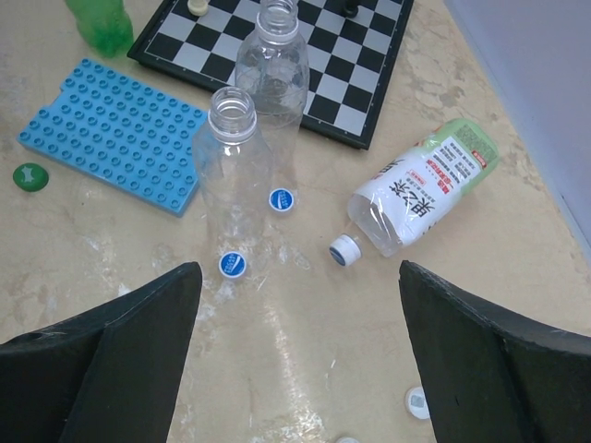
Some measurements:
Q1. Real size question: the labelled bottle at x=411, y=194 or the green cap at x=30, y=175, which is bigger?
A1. the labelled bottle

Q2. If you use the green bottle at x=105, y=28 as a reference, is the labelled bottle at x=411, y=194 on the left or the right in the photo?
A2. right

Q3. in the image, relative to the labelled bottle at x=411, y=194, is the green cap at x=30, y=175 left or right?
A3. left

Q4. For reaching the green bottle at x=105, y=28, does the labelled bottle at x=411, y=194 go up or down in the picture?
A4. up

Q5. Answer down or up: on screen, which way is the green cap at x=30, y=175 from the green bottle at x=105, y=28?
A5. down

